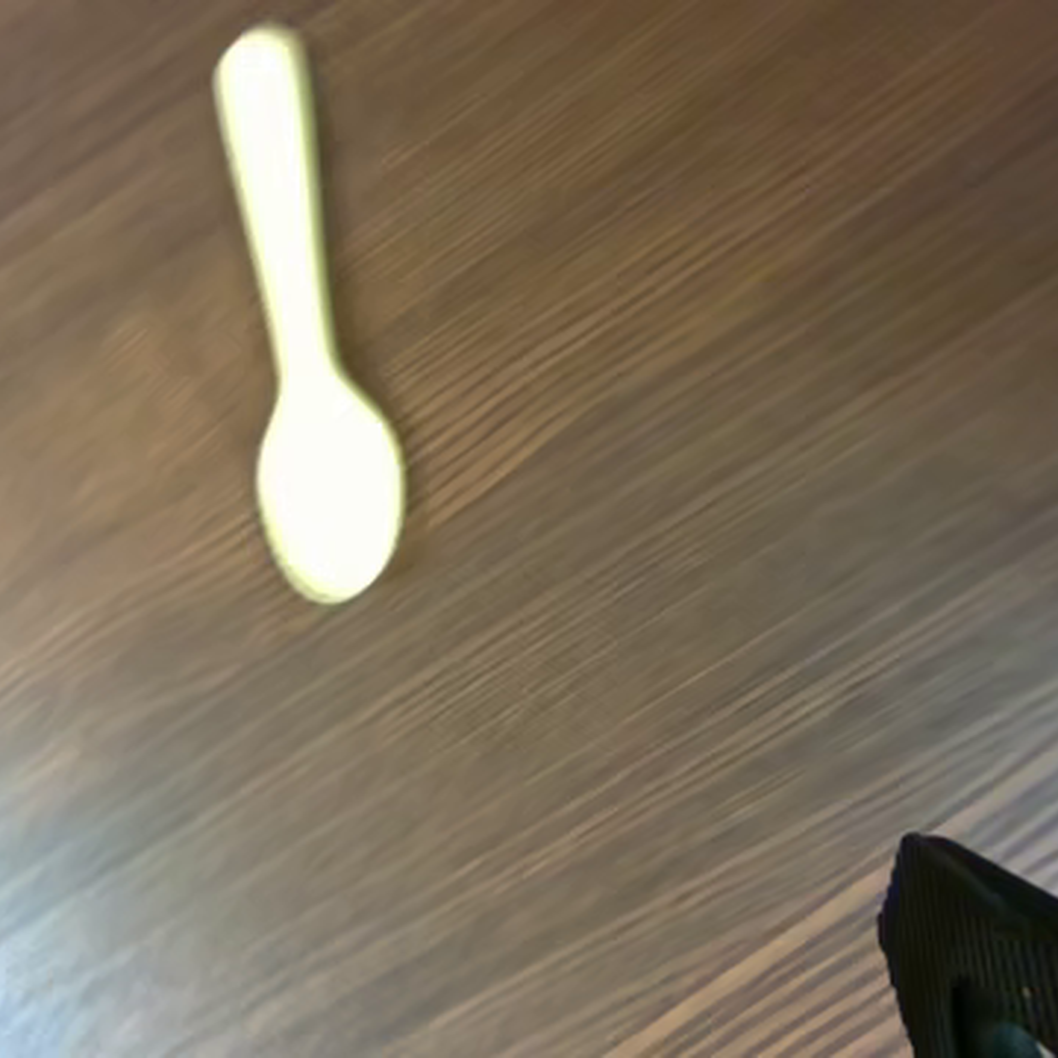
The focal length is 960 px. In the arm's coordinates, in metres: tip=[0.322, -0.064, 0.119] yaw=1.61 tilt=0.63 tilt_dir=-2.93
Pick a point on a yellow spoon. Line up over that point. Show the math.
Yellow spoon: at (327, 454)
Going straight down, the gripper lands at: (491, 783)
Gap right in the picture ≈ -0.039 m
Gap up in the picture ≈ 0.078 m
Picture right, in the arm's axes = (cos(yaw), sin(yaw)) = (cos(1.61), sin(1.61)) = (-0.039, 0.999)
Picture up, in the arm's axes = (-sin(yaw), cos(yaw)) = (-0.999, -0.039)
Move = gap right · picture right + gap up · picture up = -0.039 · (-0.039, 0.999) + 0.078 · (-0.999, -0.039) = (-0.076, -0.042) m
Goal = tip + move = (0.322, -0.064) + (-0.076, -0.042) = (0.246, -0.106) m
Length of the move = √((-0.076)² + (-0.042)²) = 0.087 m
Lined up already (within 0.02 m)? 0.087 ≥ 0.02, so no
